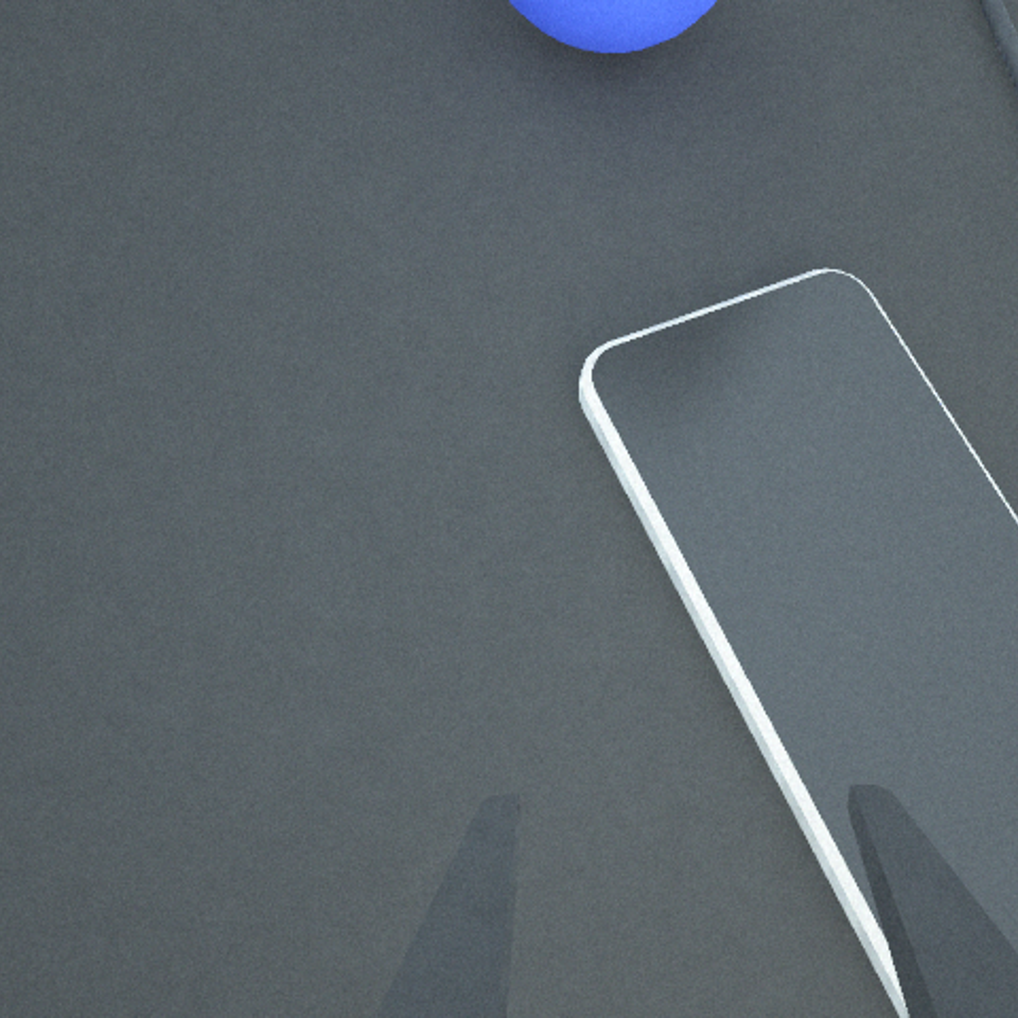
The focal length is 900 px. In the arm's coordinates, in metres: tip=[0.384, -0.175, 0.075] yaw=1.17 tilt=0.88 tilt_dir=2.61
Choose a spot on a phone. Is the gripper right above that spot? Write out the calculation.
Phone: at (904, 633)
Where the gripper would land, going straight down: (612, 819)
Error right in the picture ≈ 0.059 m
Error up in the picture ≈ 0.033 m
Picture right, in the arm's axes = (cos(yaw), sin(yaw)) = (cos(1.17), sin(1.17)) = (0.390, 0.921)
Picture up, in the arm's axes = (-sin(yaw), cos(yaw)) = (-0.921, 0.390)
Move = error right × picture right + error up × picture up = 0.059 × (0.390, 0.921) + 0.033 × (-0.921, 0.390) = (-0.007, 0.067) m
Target = tip + move = (0.384, -0.175) + (-0.007, 0.067) = (0.377, -0.108) m
Length of the move = √((-0.007)² + 0.067²) = 0.067 m
Lined up (within 0.02 m)? 0.067 ≥ 0.02, so no
